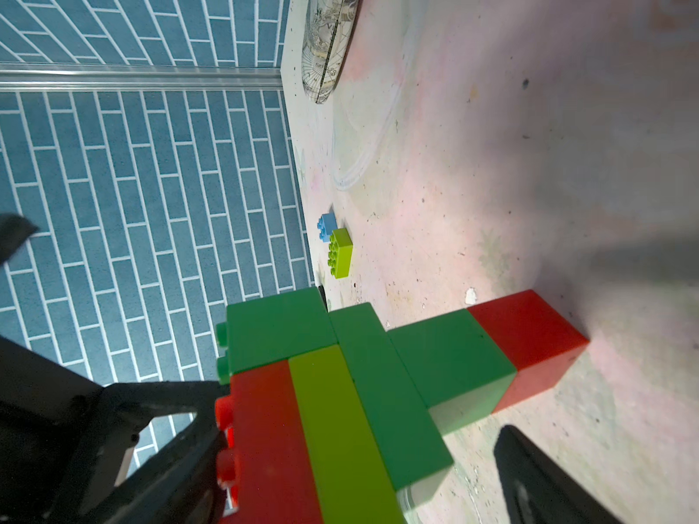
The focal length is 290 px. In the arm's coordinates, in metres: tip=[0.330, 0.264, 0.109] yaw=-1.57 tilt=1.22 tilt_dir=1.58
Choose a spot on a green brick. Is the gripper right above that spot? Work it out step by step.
Green brick: at (279, 326)
Where the gripper would land: (470, 399)
Gap right in the picture: about -0.035 m
Gap up in the picture: about 0.022 m
Picture right, in the arm's axes = (cos(yaw), sin(yaw)) = (cos(-1.57), sin(-1.57)) = (0.001, -1.000)
Picture up, in the arm's axes = (-sin(yaw), cos(yaw)) = (1.000, 0.001)
Move = gap right * picture right + gap up * picture up = -0.035 * (0.001, -1.000) + 0.022 * (1.000, 0.001) = (0.022, 0.035) m
New position = tip + move = (0.330, 0.264) + (0.022, 0.035) = (0.352, 0.299) m
Length of the move = sqrt(0.022^2 + 0.035^2) = 0.041 m
Lined up (within 0.02 m)? 0.041 >= 0.02, so no
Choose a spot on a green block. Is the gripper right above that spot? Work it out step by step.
Green block: at (462, 374)
Where the gripper would land: (470, 399)
Gap right in the picture: about -0.003 m
Gap up in the picture: about 0.011 m
Picture right, in the arm's axes = (cos(yaw), sin(yaw)) = (cos(-1.57), sin(-1.57)) = (0.001, -1.000)
Picture up, in the arm's axes = (-sin(yaw), cos(yaw)) = (1.000, 0.001)
Move = gap right * picture right + gap up * picture up = -0.003 * (0.001, -1.000) + 0.011 * (1.000, 0.001) = (0.011, 0.003) m
New position = tip + move = (0.330, 0.264) + (0.011, 0.003) = (0.341, 0.267) m
Length of the move = sqrt(0.011^2 + 0.003^2) = 0.011 m
Lined up (within 0.02 m)? 0.011 < 0.02, so yes
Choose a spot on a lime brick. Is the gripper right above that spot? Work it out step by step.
Lime brick: at (354, 488)
Where the gripper would land: (470, 399)
Gap right in the picture: about 0.017 m (as if seen from straight overhead; perspective puts the point's pixel left of the landing spot)
Gap up in the picture: about 0.008 m (as if seen from straight overhead; perspective puts the point's pixel below the landing spot)
Picture right, in the arm's axes = (cos(yaw), sin(yaw)) = (cos(-1.57), sin(-1.57)) = (0.001, -1.000)
Picture up, in the arm's axes = (-sin(yaw), cos(yaw)) = (1.000, 0.001)
Move = gap right * picture right + gap up * picture up = 0.017 * (0.001, -1.000) + 0.008 * (1.000, 0.001) = (0.008, -0.017) m
New position = tip + move = (0.330, 0.264) + (0.008, -0.017) = (0.338, 0.247) m
Length of the move = sqrt(0.008^2 + (-0.017)^2) = 0.019 m
Lined up (within 0.02 m)? 0.019 < 0.02, so yes
